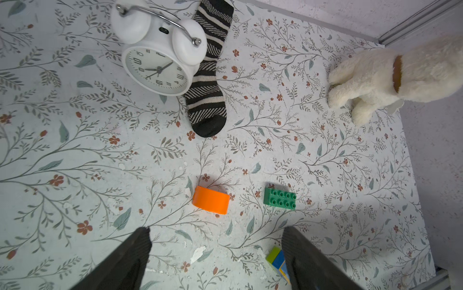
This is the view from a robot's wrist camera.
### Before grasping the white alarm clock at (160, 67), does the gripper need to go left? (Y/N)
Y

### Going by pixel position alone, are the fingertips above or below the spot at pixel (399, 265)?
above

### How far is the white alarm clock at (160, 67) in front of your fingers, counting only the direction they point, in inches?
around 8.0 in

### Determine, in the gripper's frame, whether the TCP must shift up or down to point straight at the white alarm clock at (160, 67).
up

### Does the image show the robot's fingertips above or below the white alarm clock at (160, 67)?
below

